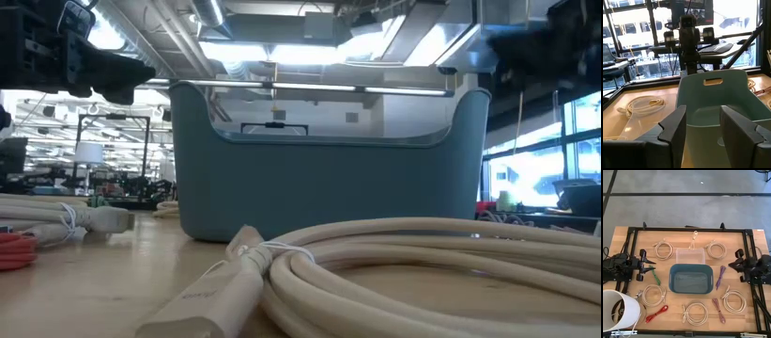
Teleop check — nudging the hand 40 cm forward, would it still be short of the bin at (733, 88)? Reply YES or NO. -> NO.
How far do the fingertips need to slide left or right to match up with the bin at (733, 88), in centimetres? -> 12.0 cm to the right.
